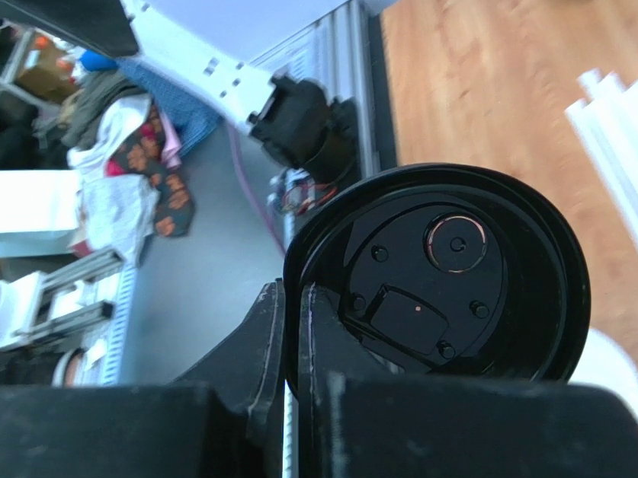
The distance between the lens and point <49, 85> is 2.979 m.
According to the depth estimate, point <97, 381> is 0.771 m from the camera.
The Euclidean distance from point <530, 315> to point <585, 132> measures 0.380 m.
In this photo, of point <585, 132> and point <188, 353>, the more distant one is point <188, 353>.
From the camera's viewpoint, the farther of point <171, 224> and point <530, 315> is point <171, 224>.
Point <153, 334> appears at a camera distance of 0.734 m.
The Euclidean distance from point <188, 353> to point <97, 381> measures 0.216 m.
